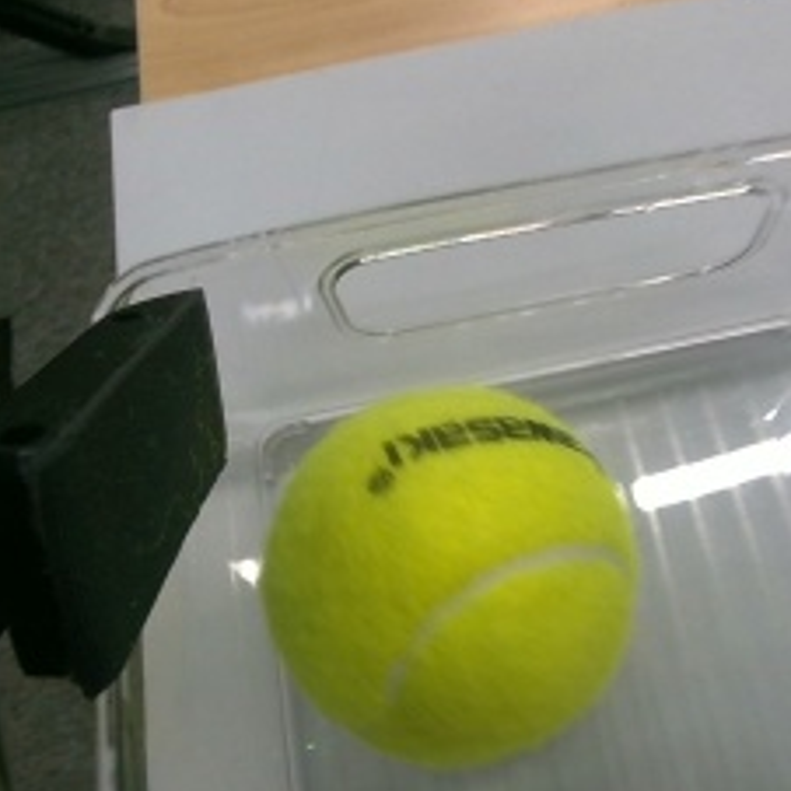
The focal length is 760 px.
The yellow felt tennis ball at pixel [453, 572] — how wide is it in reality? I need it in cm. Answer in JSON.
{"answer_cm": 6}
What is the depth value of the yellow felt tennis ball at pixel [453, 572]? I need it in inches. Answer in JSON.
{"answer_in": 5}
